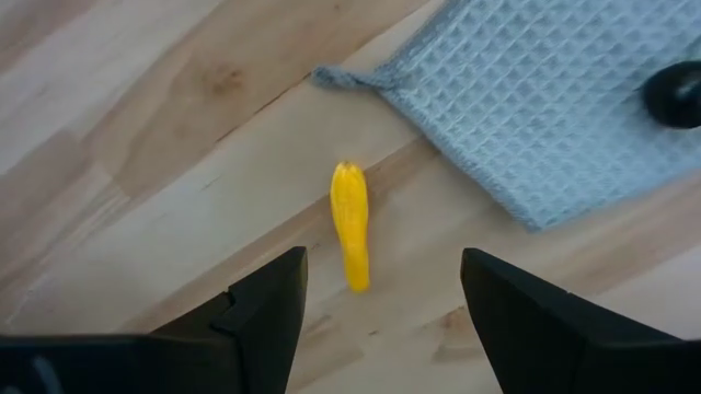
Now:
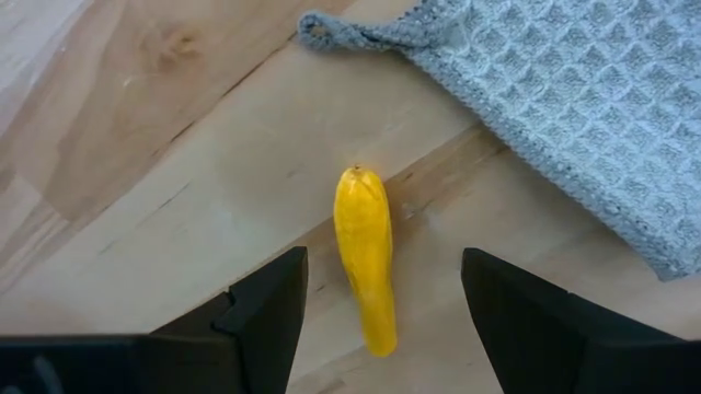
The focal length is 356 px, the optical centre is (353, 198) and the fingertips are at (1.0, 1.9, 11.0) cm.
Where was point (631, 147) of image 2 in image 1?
[509, 152]
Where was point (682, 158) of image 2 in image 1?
[535, 159]
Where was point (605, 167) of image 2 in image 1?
[494, 164]
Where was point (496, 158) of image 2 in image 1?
[433, 157]
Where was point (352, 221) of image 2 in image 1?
[343, 197]
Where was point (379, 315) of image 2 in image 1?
[358, 260]
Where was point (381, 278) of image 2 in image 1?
[362, 235]
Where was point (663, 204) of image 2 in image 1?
[523, 185]
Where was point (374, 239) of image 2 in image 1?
[357, 209]
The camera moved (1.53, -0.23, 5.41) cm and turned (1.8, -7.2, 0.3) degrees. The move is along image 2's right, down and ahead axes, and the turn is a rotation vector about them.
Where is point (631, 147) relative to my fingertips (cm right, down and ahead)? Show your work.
In image 1: (509, 152)
Lens distortion: small
Without the rotation = (509, 152) rotated by (-1.8, 7.2, -0.3) degrees = (565, 160)
Parallax in x = 565 − 631 = -66 px
Pixels from centre = 565 − 353 = 212 px
Depth = (focal length × move right − pixels from centre × move ahead) ÷ parallax = (356 × 1.53 − 212 × 5.41) ÷ (-66) = (544.68 − 1146.92) ÷ (-66) = -602.24 ÷ (-66) = 9.1 cm
Right of the camera = (x − centre x) × depth ÷ focal length = (631 − 353) × 9.1 ÷ 356 = 7.1 cm
Down from the camera = (y − centre y) × depth ÷ focal length = (147 − 198) × 9.1 ÷ 356 = -1.3 cm
Offset = (right, down, depth) − fingertips = (7.1, -1.3, 9.1) − (1.0, 1.9, 11.0) = (6.1, -3.2, -1.9) cm
If I closed now, would that point be between the fingertips? no
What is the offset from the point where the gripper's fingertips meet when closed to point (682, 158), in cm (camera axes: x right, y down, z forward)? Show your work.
In image 1: (535, 159)
Lens distortion: small
Without the rotation = (535, 159) rotated by (-1.8, 7.2, -0.3) degrees = (595, 167)
Parallax in x = 595 − 682 = -87 px
Pixels from centre = 595 − 353 = 242 px
Depth = (focal length × move right − pixels from centre × move ahead) ÷ parallax = (356 × 1.53 − 242 × 5.41) ÷ (-87) = (544.68 − 1309.22) ÷ (-87) = -764.54 ÷ (-87) = 8.8 cm
Right of the camera ≈ 8.3 cm
Down from the camera ≈ -1.0 cm
Offset = (right, down, depth) − fingertips = (8.3, -1.0, 8.8) − (1.0, 1.9, 11.0) = (7.3, -2.9, -2.2) cm
If I closed now, would that point be between the fingertips? no
